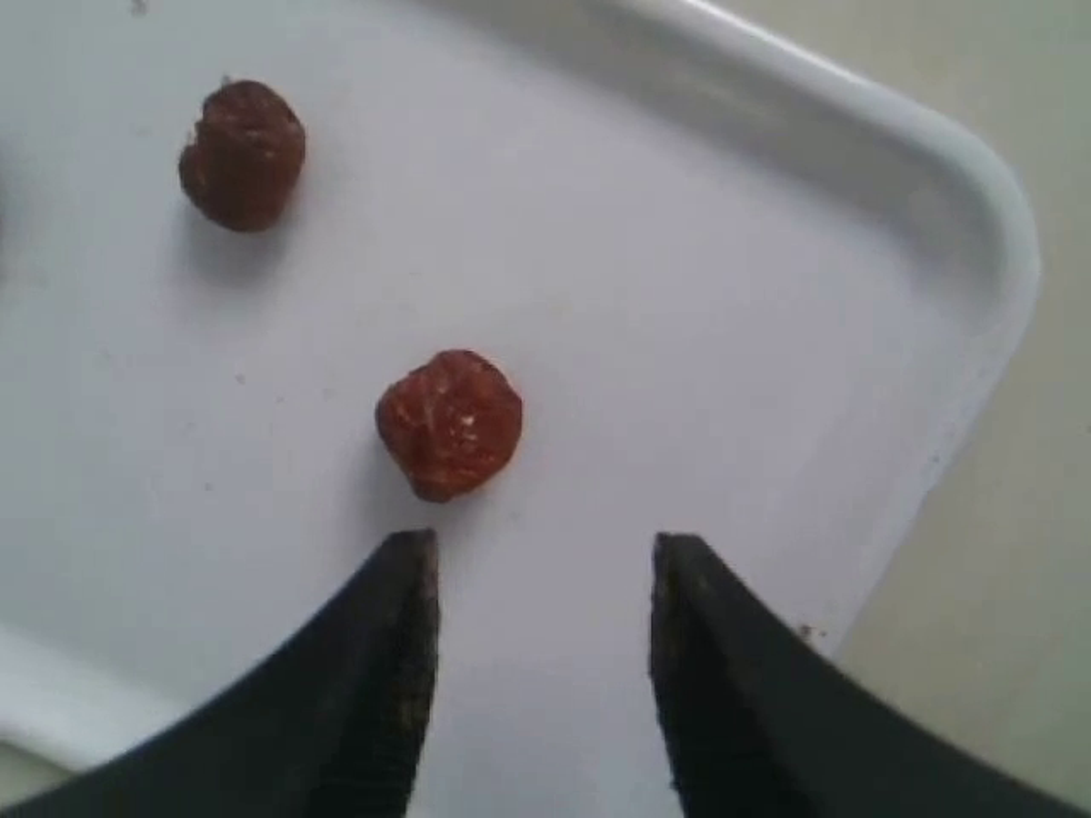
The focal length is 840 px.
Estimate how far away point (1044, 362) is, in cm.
16.3
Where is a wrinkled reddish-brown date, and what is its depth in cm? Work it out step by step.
Pixel: (449, 421)
Endpoints: (398, 460), (510, 386)
Size in pixels = √((510 - 398)² + (460 - 386)²) = 134 px
Physical size ≈ 2.4 cm
Depth = focal length × physical size / size in pixels = 840 × 2.4 / 134 = 15.0 cm
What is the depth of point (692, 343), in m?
0.164
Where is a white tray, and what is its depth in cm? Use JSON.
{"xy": [747, 276], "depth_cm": 16.1}
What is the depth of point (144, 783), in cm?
6.1
